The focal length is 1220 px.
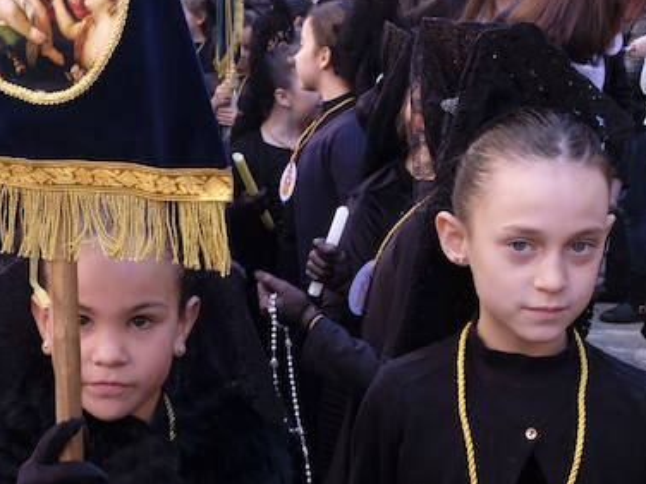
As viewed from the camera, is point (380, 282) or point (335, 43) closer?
point (380, 282)

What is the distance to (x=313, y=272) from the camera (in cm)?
371

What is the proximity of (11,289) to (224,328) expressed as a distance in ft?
1.32

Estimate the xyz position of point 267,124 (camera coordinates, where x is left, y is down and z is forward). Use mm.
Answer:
(240, -498, 5221)

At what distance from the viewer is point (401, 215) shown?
12.4 ft

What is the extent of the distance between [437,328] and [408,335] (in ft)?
0.21

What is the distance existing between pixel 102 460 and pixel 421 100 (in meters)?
1.54

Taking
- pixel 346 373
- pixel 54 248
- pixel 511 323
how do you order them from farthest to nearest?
pixel 346 373, pixel 511 323, pixel 54 248

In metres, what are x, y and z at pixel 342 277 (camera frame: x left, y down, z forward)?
(-0.06, 0.11, 3.78)

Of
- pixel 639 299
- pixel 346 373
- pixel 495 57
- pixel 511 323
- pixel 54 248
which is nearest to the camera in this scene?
pixel 54 248

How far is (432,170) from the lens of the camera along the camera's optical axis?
133 inches

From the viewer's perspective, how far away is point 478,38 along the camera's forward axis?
2674mm

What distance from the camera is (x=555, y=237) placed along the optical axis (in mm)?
2171

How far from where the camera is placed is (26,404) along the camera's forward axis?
2.05 metres

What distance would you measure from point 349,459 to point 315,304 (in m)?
1.46

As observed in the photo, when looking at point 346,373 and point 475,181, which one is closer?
point 475,181

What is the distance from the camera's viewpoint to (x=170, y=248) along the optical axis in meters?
1.79

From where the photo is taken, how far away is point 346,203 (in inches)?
162

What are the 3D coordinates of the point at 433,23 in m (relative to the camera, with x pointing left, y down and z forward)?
(-0.28, -0.55, 3.18)

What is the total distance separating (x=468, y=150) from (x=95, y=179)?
915 mm

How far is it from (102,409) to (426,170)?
165 centimetres

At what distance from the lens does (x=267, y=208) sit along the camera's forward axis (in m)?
4.67

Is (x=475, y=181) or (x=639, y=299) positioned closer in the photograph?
(x=475, y=181)
